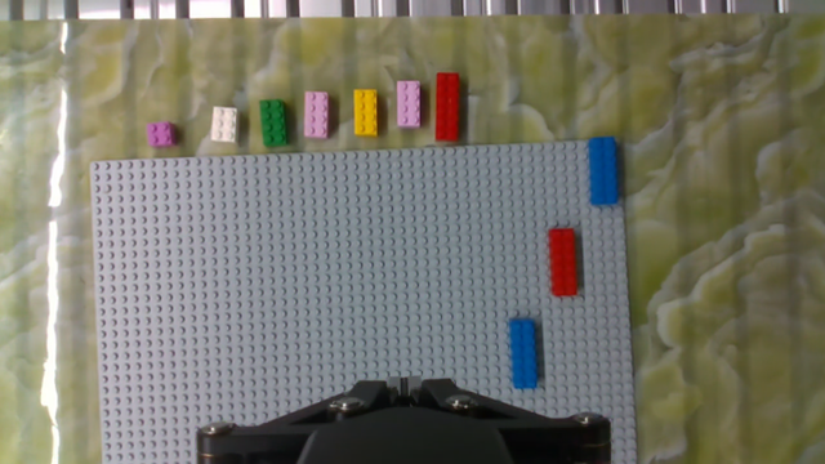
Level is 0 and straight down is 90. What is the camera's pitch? 89 deg
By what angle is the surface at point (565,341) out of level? 1 deg
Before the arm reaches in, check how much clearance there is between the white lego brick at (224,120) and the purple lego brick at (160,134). 1 inch
